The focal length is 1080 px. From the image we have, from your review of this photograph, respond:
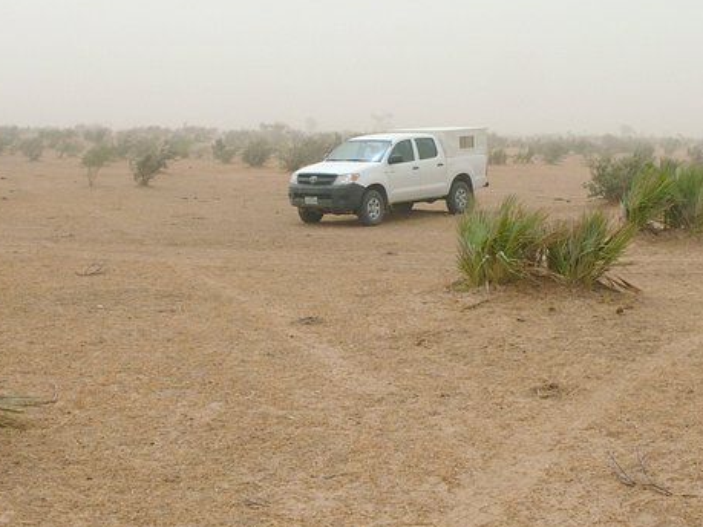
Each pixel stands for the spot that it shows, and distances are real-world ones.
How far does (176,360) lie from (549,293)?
4295mm

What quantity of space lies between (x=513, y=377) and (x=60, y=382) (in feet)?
11.7

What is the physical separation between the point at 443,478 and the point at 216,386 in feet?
8.51

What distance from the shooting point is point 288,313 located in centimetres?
1149

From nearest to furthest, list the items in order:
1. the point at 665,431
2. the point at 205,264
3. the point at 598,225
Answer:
1. the point at 665,431
2. the point at 598,225
3. the point at 205,264

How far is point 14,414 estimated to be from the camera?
738 cm

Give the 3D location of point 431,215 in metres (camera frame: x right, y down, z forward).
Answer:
(1.70, -1.03, 22.87)

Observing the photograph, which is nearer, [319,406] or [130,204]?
[319,406]

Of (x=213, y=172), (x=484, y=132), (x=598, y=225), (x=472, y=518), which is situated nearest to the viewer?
(x=472, y=518)

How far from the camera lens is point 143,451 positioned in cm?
678

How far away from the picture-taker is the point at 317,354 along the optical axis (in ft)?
31.3

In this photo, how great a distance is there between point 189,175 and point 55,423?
31432 millimetres

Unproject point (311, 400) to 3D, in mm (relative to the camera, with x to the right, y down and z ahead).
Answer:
(-293, 1014, 8035)

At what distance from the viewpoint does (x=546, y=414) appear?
25.2 ft

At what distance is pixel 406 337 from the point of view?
10170 millimetres

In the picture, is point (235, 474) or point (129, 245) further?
point (129, 245)

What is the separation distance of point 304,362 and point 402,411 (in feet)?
5.50

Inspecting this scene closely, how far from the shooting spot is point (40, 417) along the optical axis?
7.37 meters

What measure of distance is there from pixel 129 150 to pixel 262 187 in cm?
1919

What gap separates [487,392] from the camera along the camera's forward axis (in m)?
8.25

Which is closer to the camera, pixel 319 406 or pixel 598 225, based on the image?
pixel 319 406

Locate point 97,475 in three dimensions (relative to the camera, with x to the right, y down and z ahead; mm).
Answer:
(-1457, 1216, 6293)

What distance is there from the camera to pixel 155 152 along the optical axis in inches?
1343
